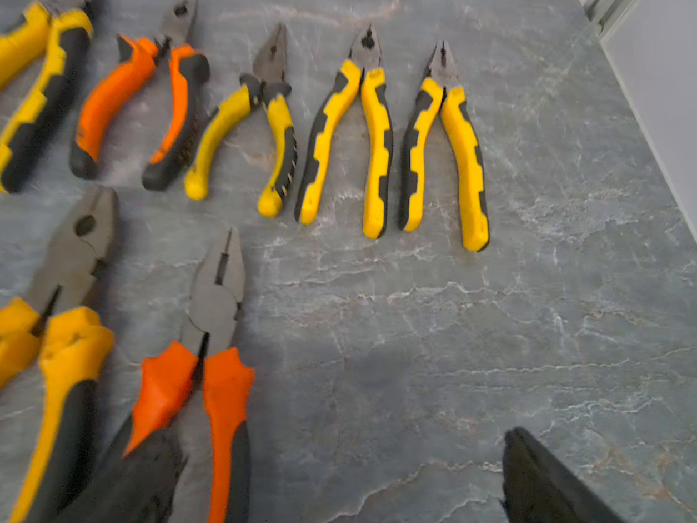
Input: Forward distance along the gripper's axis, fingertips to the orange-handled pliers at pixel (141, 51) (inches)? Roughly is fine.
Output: ~8 in.
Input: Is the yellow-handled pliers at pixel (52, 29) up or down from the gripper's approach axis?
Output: Up.
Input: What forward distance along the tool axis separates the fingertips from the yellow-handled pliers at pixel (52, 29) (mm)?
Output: ~199 mm.
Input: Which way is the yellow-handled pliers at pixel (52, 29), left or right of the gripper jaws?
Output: Left.
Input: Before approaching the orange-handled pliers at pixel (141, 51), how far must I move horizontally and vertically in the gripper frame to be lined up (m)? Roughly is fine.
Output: Left by 0.12 m, up by 0.08 m.
